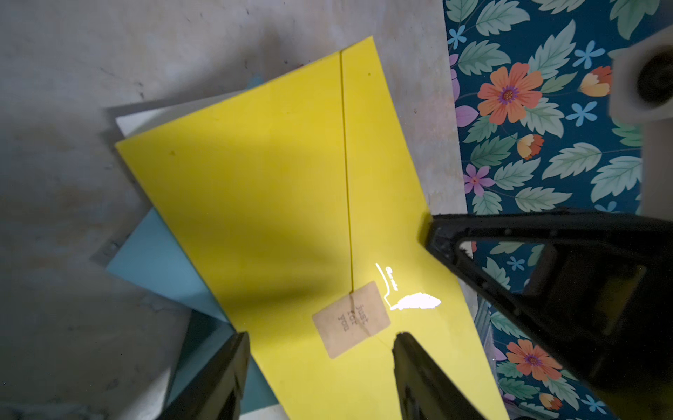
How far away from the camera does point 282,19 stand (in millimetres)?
144

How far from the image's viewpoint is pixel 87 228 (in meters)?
0.080

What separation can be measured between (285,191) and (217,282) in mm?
45

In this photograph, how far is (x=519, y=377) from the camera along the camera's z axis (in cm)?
52.3

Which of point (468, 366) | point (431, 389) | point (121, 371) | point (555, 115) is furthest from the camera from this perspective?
point (555, 115)

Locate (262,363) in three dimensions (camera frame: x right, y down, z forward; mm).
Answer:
(-29, 65, 107)

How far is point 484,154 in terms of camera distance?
1.498ft

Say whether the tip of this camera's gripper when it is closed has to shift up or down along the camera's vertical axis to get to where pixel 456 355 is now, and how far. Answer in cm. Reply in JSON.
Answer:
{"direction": "down", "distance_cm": 3.2}

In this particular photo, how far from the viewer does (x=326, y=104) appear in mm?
101

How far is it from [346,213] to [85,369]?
0.107 metres

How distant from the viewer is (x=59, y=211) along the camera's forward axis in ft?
0.249

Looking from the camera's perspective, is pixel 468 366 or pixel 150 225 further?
pixel 468 366

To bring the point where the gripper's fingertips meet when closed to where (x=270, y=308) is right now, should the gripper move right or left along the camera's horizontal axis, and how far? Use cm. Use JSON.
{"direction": "left", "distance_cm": 2.5}

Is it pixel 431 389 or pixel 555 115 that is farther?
pixel 555 115

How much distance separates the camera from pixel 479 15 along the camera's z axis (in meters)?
0.402

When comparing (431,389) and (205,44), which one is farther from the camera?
(205,44)

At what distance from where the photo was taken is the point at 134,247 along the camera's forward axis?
0.281 feet

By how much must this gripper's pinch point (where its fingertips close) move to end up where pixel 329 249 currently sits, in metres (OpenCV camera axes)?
(0.001, -0.034, 0.015)

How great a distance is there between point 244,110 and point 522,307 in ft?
0.436

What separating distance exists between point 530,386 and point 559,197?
39.9 centimetres

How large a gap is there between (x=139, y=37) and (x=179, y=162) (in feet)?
0.170

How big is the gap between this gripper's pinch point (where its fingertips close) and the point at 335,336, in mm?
23

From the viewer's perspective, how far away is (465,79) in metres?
0.440

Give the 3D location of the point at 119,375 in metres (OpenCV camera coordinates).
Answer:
(-0.075, 0.056, 0.085)

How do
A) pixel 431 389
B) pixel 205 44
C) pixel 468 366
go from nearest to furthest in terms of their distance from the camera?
pixel 431 389 → pixel 205 44 → pixel 468 366

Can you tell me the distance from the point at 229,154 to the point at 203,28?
6.5 centimetres

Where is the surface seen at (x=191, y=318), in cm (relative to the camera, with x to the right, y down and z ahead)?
(-5.9, 4.4, 10.2)
